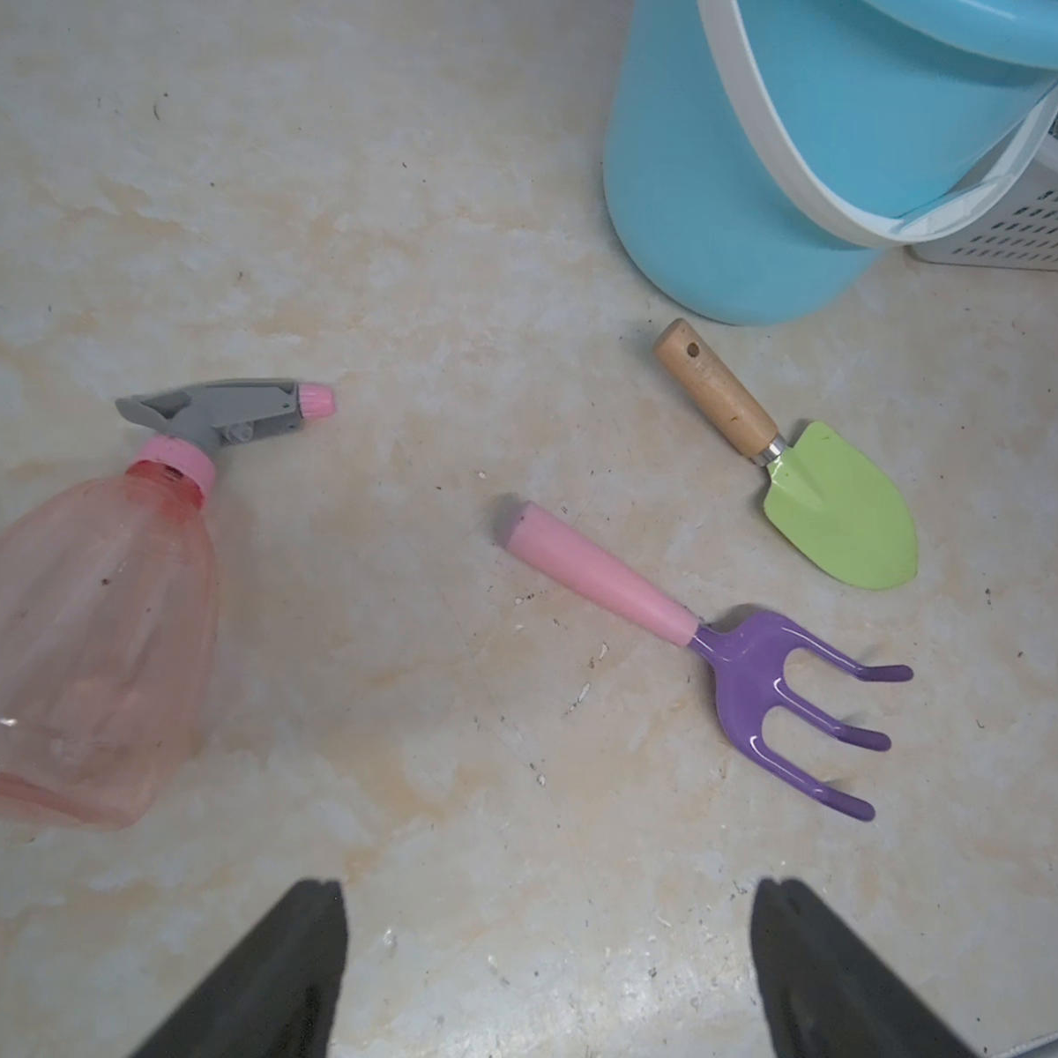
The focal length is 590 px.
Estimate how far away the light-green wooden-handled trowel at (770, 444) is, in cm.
32.0
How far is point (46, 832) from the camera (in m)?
0.225
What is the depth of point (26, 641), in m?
0.178
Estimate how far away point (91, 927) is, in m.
0.221
